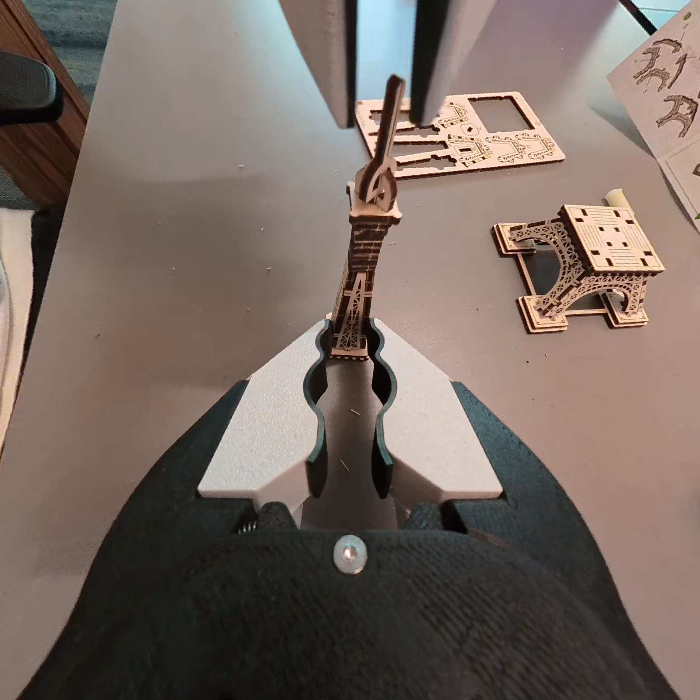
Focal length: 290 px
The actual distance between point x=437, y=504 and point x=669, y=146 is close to 384 mm.
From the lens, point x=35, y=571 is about 118 mm away.
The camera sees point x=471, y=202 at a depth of 221 mm.
